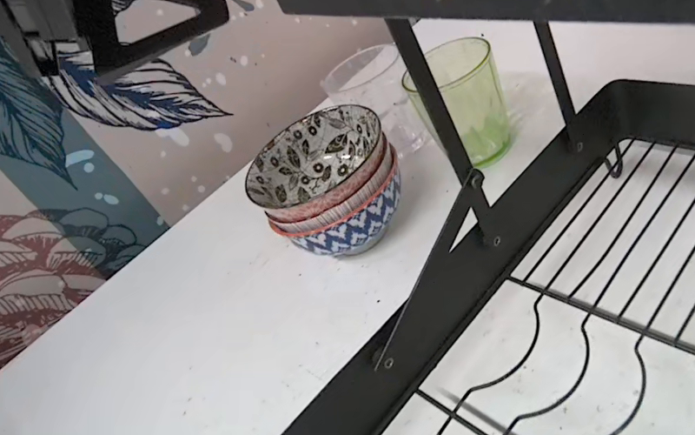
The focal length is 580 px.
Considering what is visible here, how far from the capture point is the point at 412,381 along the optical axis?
360 mm

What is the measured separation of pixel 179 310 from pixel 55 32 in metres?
0.34

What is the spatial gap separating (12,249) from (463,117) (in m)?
0.52

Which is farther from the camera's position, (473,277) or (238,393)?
(238,393)

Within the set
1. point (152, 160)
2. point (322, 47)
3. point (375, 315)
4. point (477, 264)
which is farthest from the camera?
point (322, 47)

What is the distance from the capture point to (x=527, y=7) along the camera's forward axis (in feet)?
0.48

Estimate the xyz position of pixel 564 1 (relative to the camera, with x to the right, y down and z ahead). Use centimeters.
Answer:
(5.4, -5.0, 13.5)

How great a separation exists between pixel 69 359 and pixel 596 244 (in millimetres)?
502

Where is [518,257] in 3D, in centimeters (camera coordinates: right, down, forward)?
(11.5, 2.5, 37.7)

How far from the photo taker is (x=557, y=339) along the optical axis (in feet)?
1.08

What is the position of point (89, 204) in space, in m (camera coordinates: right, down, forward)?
(-0.276, -0.017, 0.767)

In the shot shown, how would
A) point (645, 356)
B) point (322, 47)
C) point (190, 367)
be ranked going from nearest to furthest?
1. point (645, 356)
2. point (190, 367)
3. point (322, 47)

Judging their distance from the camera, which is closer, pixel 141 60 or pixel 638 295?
pixel 638 295

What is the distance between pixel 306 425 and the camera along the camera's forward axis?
0.33m

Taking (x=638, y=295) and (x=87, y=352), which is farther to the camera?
(x=87, y=352)

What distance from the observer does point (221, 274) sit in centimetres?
61.4

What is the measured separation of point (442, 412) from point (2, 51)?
58.9cm

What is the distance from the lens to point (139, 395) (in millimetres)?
536

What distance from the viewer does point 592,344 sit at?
313mm

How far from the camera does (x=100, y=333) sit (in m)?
0.64

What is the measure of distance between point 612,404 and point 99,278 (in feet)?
2.13

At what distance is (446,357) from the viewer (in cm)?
38.1

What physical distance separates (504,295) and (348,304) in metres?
0.14
